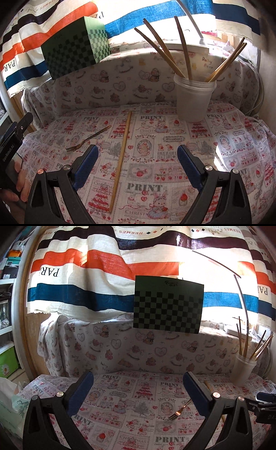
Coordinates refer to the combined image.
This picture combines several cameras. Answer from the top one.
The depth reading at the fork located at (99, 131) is 10 in.
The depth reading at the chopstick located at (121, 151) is 8 in.
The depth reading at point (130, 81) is 11 in.
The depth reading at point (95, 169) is 7 in.
